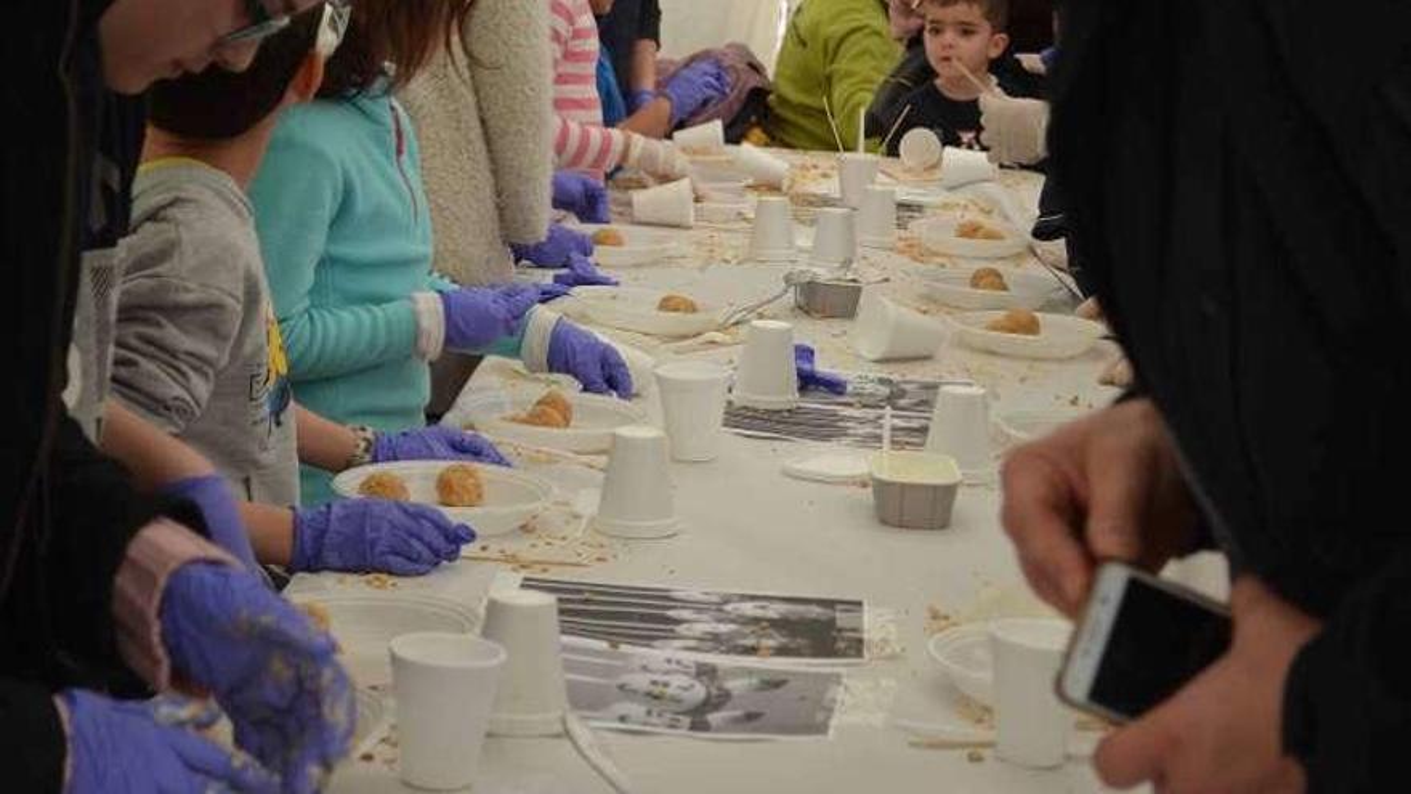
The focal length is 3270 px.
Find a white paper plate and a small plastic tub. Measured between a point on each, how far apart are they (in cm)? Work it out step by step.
White paper plate: pixel (497, 494), depth: about 297.7 cm
Small plastic tub: pixel (914, 490), depth: about 299.8 cm
Difference across the image: about 38.2 cm
Depth difference = 299.8 - 297.7 = 2.1 cm
Total distance = sqrt(difference across the image^2 + depth difference^2) = sqrt(38.2^2 + 2.1^2) = 38.3 cm
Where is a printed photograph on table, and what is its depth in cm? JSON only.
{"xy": [712, 623], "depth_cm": 268.0}
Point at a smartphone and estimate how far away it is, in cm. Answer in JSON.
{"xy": [1139, 644], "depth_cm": 192.6}
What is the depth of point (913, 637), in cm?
269.3
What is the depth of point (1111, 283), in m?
1.987
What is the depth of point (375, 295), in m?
3.563
